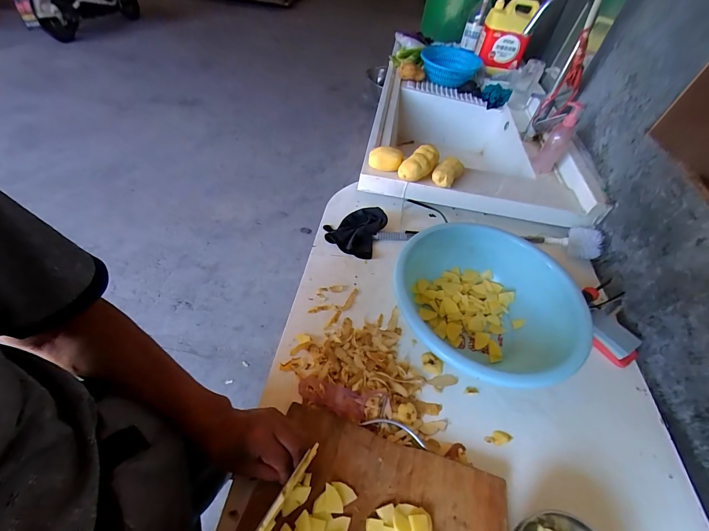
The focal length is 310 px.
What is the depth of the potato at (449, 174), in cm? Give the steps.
Endpoints: (459, 160), (435, 184)
Physical size: about 8.7 cm
Apparent size = sqrt((459 - 435)^2 + (184 - 160)^2) = 34 px
Distance = focal length * physical size / apparent size = 310 * 8.7 / 34 = 79.3 cm
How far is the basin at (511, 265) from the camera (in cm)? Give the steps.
Endpoints: (397, 305), (588, 306)
Physical size: about 36.2 cm
Apparent size = sqrt((588 - 397)^2 + (306 - 305)^2) = 191 px
Distance = focal length * physical size / apparent size = 310 * 36.2 / 191 = 58.8 cm
